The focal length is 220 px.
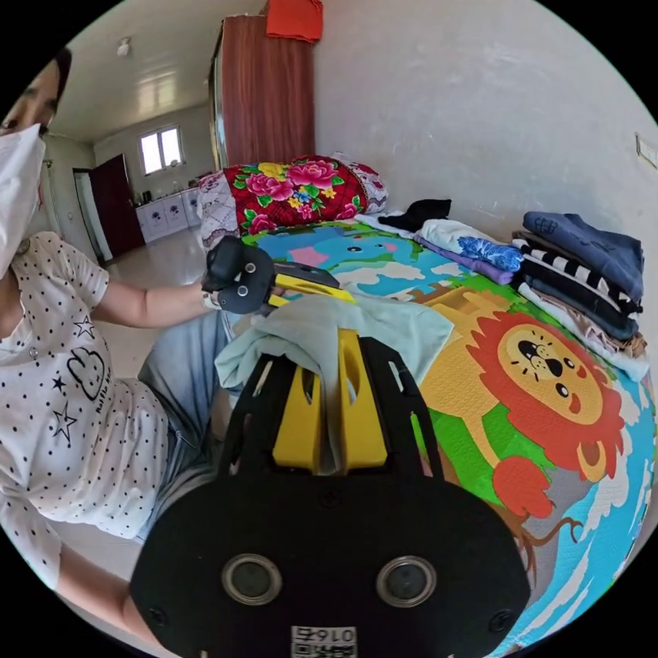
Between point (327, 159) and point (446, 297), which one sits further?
point (327, 159)

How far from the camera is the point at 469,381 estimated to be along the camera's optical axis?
328 millimetres

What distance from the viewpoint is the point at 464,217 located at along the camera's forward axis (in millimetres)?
1013

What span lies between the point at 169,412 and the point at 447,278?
970 mm

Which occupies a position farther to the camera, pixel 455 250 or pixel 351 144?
pixel 351 144

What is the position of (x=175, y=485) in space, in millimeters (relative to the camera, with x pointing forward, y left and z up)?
(352, 366, -369)

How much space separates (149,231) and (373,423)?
6.596m

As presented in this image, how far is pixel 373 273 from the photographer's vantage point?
2.209 feet

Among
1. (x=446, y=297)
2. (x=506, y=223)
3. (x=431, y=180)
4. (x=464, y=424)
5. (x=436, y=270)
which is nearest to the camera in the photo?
(x=464, y=424)

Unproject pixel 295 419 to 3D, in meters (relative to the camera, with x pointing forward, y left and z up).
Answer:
(0.070, 0.012, -0.031)

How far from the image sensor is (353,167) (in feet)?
4.213

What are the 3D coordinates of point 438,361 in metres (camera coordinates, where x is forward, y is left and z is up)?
(0.371, -0.205, -0.060)

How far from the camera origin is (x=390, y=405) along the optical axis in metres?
0.074

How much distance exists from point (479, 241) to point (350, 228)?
0.695m

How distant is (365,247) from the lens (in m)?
0.870

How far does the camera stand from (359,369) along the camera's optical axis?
0.089 m

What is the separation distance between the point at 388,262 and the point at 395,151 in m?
1.082

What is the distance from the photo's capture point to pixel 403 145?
109.0 centimetres

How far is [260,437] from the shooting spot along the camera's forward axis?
63mm

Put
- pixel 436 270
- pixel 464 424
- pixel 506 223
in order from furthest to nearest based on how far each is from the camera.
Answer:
pixel 506 223 > pixel 436 270 > pixel 464 424

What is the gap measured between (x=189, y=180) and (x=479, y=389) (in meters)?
6.672

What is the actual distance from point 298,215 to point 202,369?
93.0 centimetres

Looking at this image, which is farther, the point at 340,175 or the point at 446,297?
the point at 340,175
